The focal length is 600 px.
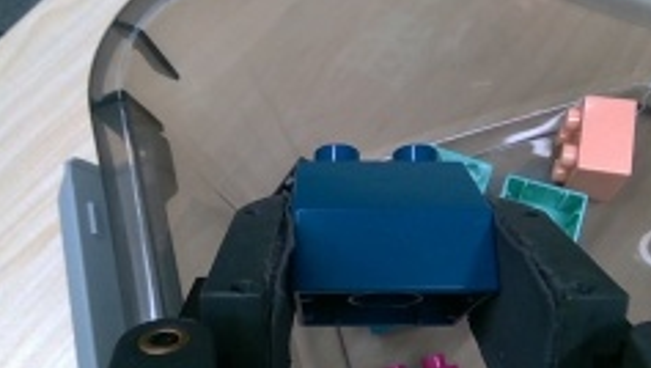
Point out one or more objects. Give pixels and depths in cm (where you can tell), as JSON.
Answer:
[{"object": "teal brick", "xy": [547, 207]}, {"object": "salmon brick", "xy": [605, 141], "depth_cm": 23.0}, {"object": "clear plastic bin", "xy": [113, 64]}, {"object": "dark blue brick", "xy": [385, 240], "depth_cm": 9.7}]

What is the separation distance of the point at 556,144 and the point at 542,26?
0.064 meters

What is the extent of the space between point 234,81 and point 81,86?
15.3 cm

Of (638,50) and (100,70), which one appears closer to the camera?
(100,70)

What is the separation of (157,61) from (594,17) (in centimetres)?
21.6

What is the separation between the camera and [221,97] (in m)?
0.206

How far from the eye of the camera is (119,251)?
0.147 meters

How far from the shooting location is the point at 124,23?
0.542 ft

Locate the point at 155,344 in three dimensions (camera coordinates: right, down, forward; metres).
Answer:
(-0.020, 0.019, 0.069)

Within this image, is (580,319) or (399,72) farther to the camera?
(399,72)

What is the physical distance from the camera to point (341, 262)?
9.7cm

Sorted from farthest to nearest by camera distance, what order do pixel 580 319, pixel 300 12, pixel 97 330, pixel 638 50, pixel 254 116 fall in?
pixel 638 50 > pixel 254 116 > pixel 300 12 > pixel 97 330 > pixel 580 319

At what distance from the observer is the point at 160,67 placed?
0.176 m

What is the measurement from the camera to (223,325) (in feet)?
0.241

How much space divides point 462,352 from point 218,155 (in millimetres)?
127

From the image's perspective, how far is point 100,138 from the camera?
0.513 ft

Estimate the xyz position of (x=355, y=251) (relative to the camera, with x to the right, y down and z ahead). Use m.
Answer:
(0.005, 0.011, 0.097)

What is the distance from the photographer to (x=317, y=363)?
9.83 inches
